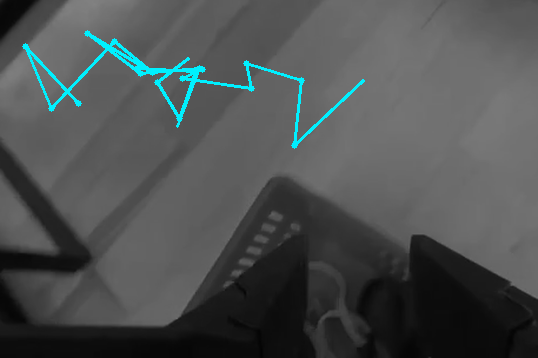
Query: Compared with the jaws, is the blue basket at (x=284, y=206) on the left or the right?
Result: Left, no doubt.
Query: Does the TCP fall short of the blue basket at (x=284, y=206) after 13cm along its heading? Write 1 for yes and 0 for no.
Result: 0
